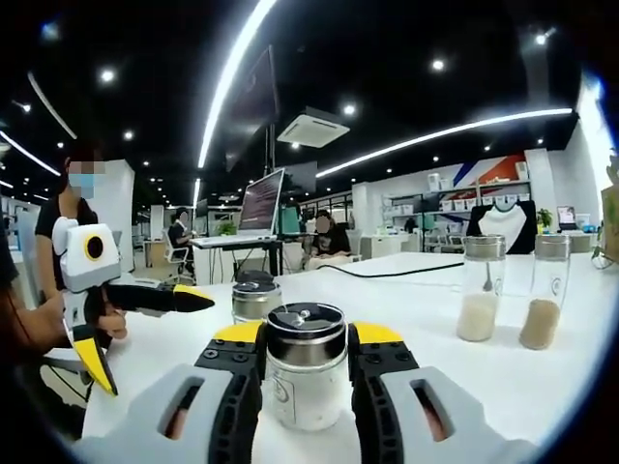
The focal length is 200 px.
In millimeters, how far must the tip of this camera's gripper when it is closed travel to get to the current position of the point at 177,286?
169

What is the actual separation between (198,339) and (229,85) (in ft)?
8.009

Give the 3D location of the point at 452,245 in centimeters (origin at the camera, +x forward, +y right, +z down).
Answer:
(341.1, 295.2, 26.3)

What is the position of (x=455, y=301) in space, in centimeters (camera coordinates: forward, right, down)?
(28.1, 26.5, 12.4)

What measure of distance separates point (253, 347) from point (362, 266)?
2.233ft

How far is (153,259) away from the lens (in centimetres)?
429.1

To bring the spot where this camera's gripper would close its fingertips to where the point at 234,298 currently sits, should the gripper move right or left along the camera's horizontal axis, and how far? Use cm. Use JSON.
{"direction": "left", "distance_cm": 7.1}

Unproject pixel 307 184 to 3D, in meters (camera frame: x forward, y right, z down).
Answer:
(1.940, -0.003, -0.464)

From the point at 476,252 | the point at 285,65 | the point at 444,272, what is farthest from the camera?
the point at 285,65

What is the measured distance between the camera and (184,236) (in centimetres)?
306.1

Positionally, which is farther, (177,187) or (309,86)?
(177,187)

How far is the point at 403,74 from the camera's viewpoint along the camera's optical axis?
1875 millimetres

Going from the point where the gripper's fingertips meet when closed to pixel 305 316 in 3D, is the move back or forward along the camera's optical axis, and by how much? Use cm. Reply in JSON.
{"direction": "back", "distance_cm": 2.1}

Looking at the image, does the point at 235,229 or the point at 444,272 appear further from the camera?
the point at 235,229

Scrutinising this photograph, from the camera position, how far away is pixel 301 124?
109.29 inches

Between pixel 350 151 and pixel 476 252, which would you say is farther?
pixel 350 151

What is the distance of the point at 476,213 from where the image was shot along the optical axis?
859mm

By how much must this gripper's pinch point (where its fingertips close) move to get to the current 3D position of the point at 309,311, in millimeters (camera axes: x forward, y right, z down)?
(-16, -10, -9)

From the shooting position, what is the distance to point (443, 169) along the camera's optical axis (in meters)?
4.286

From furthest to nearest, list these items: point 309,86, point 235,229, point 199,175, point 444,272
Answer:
point 199,175 → point 235,229 → point 309,86 → point 444,272

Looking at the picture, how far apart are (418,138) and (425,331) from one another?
3.925 m

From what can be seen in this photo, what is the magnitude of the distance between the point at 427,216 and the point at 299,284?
135.93 inches

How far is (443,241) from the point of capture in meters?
3.767

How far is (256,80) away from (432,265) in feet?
3.110

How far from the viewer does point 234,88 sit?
85.45 inches

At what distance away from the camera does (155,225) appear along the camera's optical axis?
16.494ft

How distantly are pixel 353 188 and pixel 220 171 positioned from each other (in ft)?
12.433
